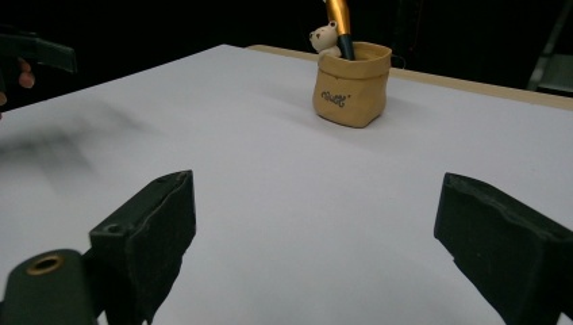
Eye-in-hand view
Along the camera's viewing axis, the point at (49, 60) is 30.8 cm out.
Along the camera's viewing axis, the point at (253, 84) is 47.4 cm out.
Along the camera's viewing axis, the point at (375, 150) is 29.5 cm out.
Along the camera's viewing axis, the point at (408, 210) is 22.7 cm out.
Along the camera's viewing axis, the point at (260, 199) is 25.3 cm out.
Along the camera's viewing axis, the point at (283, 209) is 24.1 cm out.
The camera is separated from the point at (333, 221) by 22.5 cm.
